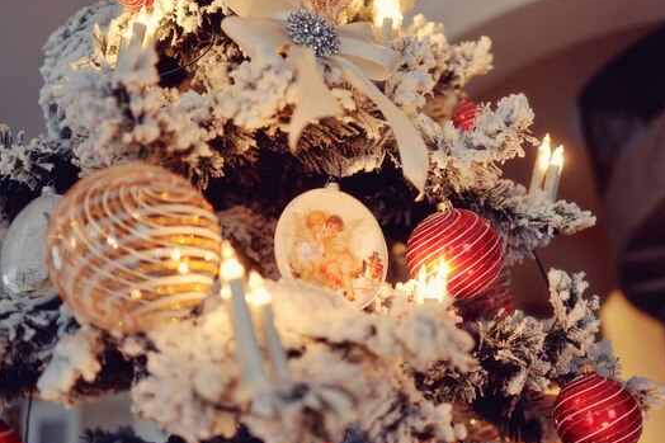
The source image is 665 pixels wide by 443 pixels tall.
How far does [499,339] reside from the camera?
73 centimetres

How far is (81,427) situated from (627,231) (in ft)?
6.74

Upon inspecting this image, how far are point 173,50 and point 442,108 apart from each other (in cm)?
39

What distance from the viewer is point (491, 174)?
0.77 meters

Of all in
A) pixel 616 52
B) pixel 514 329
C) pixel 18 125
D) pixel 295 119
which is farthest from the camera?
pixel 616 52

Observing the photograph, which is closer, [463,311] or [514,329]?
[514,329]

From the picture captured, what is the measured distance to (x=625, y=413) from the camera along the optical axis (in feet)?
2.38

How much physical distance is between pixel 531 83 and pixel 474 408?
6.27 feet

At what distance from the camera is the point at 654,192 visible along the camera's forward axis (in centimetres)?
243

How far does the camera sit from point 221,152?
669 mm

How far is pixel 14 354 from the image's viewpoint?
58cm

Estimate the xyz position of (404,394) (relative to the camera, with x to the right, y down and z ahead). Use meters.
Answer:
(0.06, 0.14, 0.56)

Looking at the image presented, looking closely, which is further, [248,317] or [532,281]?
[532,281]

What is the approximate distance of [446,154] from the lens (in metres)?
0.71

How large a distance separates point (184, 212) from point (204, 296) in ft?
0.23

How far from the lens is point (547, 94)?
2.66 meters

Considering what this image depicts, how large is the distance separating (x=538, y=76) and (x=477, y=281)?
1.95 metres

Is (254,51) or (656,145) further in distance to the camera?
(656,145)

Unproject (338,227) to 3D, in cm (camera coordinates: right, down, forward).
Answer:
(1, 1, 72)

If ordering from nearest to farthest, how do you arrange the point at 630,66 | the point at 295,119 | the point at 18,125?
the point at 295,119 < the point at 18,125 < the point at 630,66

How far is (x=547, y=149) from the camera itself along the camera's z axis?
2.77ft

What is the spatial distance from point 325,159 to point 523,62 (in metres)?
1.12

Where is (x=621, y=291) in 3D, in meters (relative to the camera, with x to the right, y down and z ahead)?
(1.24, 0.30, 2.93)
